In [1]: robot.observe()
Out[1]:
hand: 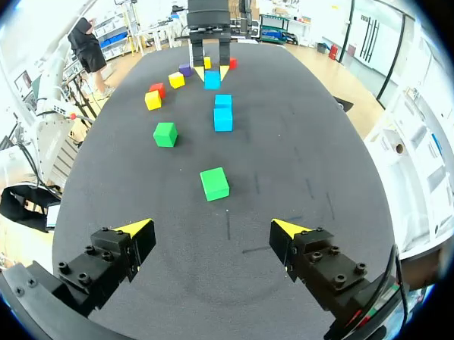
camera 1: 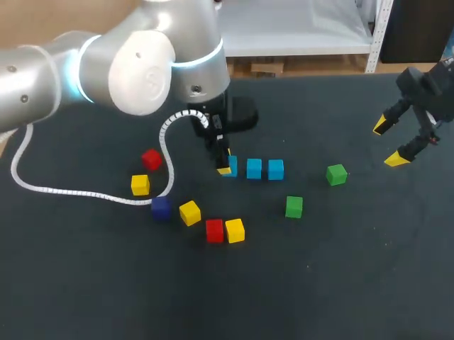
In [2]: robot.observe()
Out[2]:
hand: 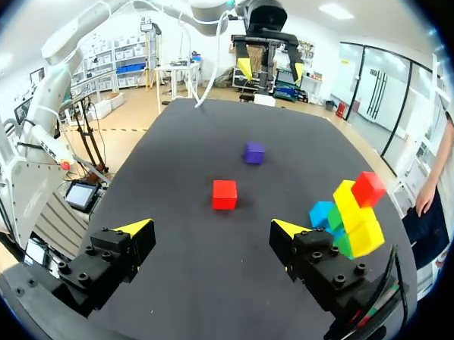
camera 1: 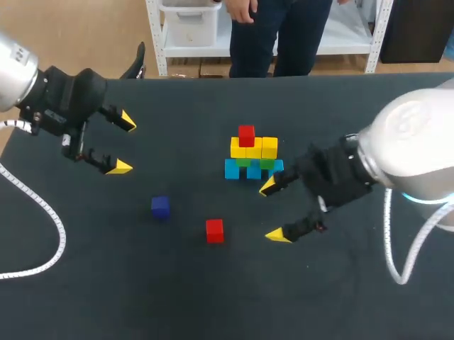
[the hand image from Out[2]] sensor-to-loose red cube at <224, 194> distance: 20.6 centimetres
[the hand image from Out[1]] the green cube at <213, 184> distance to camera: 19.4 centimetres
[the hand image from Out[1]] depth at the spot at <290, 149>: 26.1 centimetres
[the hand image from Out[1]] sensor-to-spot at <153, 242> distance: 9.8 centimetres
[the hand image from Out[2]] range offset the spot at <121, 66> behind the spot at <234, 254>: 283.0 centimetres
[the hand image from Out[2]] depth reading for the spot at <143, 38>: 253.7 centimetres
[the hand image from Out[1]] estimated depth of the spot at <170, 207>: 20.7 centimetres
